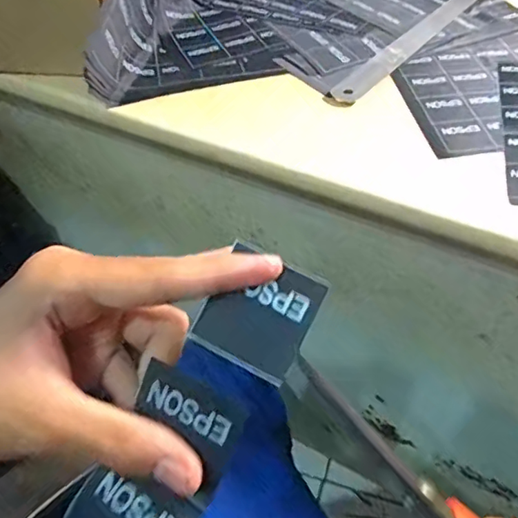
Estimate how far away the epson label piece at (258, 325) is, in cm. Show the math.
Endpoints: (285, 266), (235, 364)
Actual size: about 4.2 cm
Size in the image = sqrt((285 - 235)^2 + (364 - 266)^2) = 110 px
Focal length: about 540 px
Distance from the camera = focal length * actual size / size in the image = 540 * 4.2 / 110 = 20.6 cm
